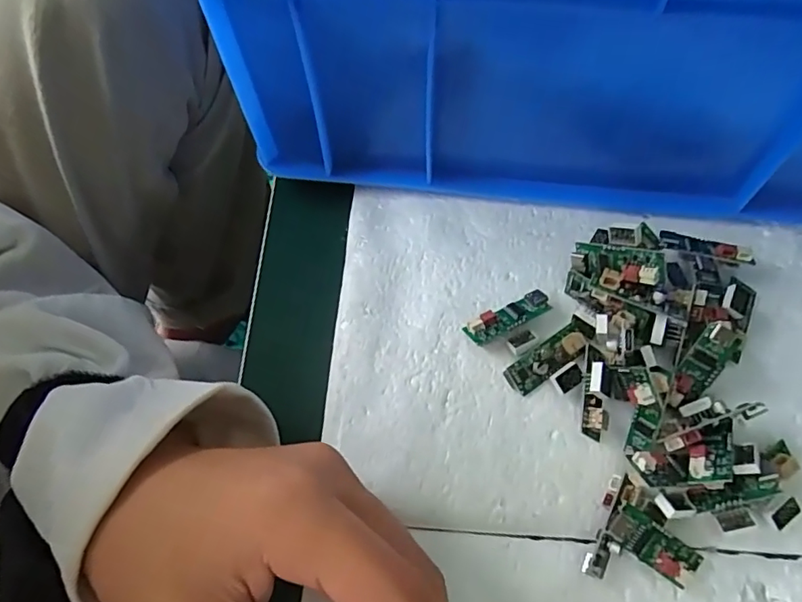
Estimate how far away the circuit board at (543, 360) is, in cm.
23.0
